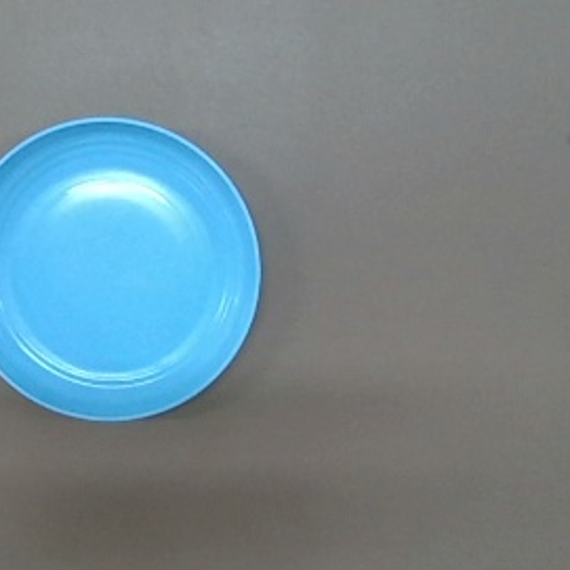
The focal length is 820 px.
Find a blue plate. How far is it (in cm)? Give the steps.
Position in the image: (110, 259)
Endpoints: (108, 118), (108, 419)
Size in pixels = 419 - 118 = 301 px
Actual size ≈ 19.6 cm
Distance = focal length · actual size / size in pixels = 820 · 19.6 / 301 = 53.4 cm
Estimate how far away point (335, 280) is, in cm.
55.2
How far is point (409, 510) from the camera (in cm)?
57.5
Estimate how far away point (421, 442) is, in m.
0.568
